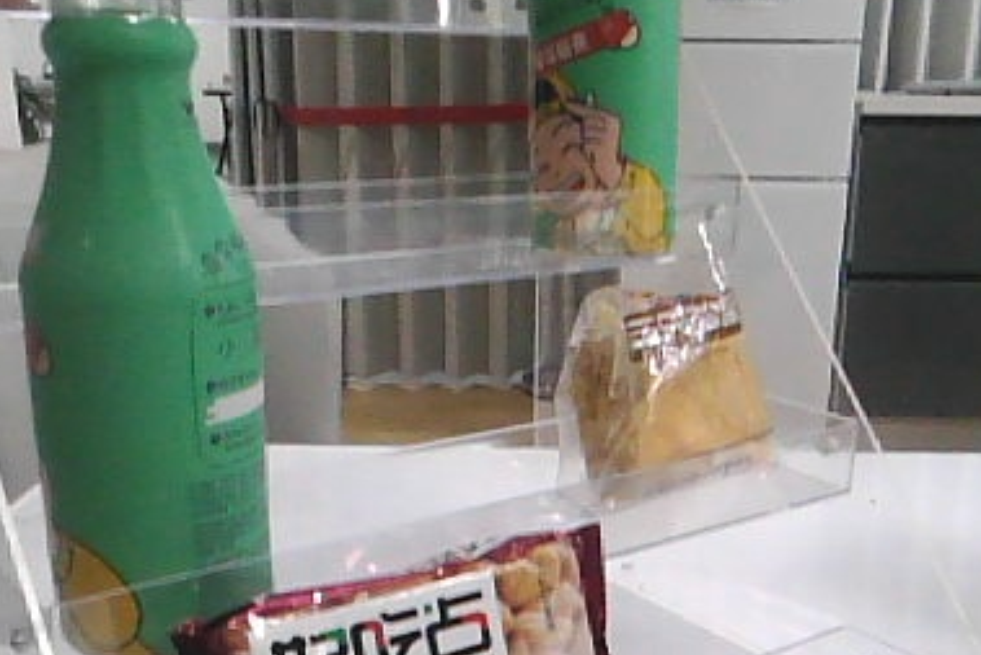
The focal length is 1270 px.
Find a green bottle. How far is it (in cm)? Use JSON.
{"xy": [135, 275], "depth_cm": 34.7}
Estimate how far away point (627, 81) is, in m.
0.522
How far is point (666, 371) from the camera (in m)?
0.498
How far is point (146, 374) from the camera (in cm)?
35.4
